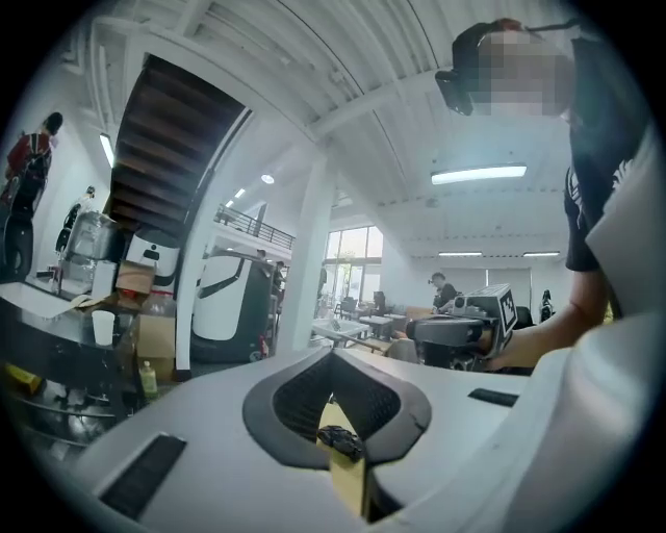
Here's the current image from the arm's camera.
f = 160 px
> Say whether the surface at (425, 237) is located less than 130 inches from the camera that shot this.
No.
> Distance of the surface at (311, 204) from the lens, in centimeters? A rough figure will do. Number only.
157
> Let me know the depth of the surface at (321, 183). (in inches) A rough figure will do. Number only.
62
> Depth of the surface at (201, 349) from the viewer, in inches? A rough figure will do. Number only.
39
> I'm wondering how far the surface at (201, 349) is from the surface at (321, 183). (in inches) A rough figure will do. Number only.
77
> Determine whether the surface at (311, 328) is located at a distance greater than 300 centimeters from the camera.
No.
